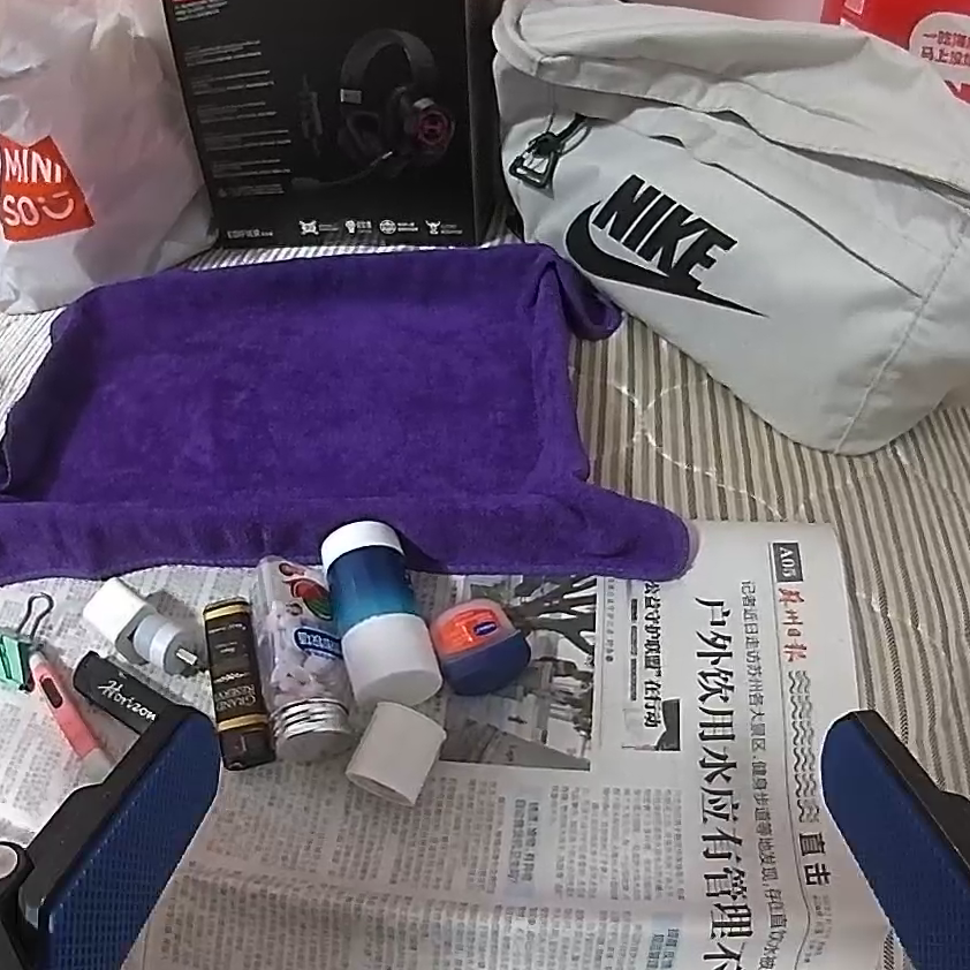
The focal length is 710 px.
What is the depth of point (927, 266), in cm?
25.6
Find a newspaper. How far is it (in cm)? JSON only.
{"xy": [507, 934], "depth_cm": 20.6}
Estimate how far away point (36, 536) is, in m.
0.301
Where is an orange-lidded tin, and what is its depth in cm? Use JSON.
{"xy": [482, 641], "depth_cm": 27.4}
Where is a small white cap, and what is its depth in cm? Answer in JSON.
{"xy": [394, 750], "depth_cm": 24.1}
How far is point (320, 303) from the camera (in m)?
0.430
